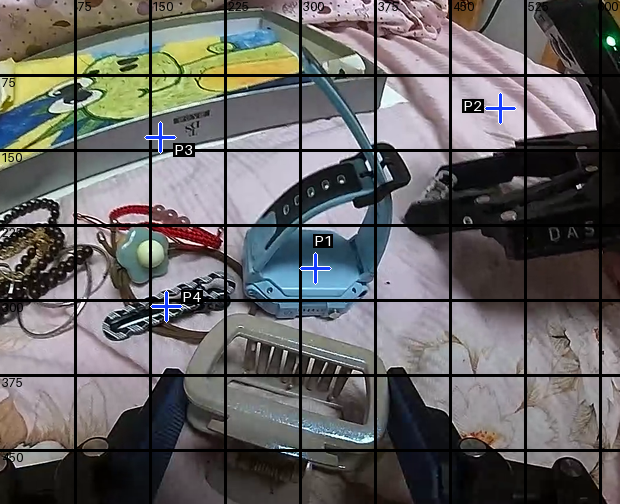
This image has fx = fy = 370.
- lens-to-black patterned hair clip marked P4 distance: 14 cm
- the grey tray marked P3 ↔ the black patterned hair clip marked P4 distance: 12 cm
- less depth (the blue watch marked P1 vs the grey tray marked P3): the blue watch
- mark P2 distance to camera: 30 cm
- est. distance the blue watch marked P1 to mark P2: 28 cm
